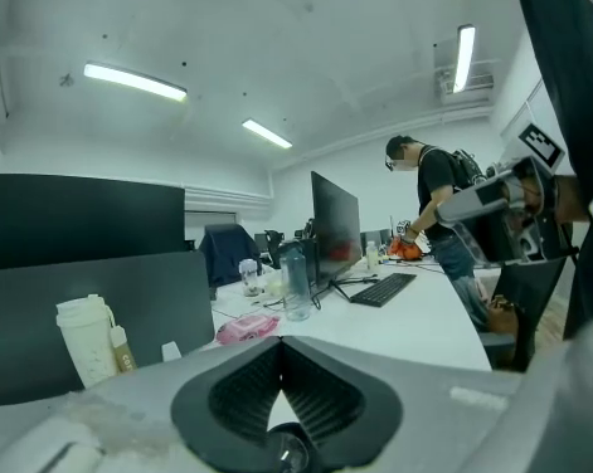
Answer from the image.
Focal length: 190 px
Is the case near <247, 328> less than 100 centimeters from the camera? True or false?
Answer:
true
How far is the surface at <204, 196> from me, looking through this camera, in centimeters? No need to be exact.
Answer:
312 centimeters
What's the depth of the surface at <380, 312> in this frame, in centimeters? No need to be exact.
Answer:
56 centimeters
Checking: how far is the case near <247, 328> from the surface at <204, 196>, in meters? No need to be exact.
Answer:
3.21 meters
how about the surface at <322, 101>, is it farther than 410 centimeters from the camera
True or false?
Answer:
false
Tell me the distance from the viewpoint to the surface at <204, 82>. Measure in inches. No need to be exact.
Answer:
81 inches
